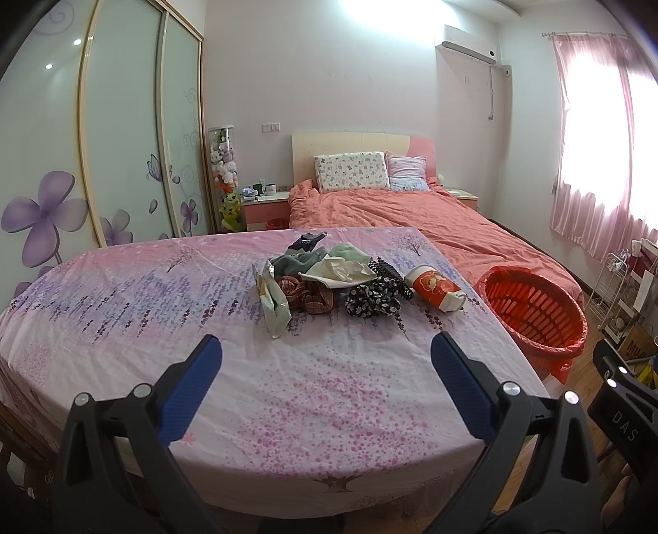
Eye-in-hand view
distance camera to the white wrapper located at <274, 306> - 0.3 m
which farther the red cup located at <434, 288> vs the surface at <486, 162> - the surface at <486, 162>
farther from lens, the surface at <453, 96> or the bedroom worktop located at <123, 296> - the surface at <453, 96>
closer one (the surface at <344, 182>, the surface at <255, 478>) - the surface at <255, 478>
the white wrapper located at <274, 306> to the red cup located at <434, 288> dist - 0.2 m
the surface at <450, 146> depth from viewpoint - 2.4 m
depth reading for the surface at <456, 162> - 2.5 m
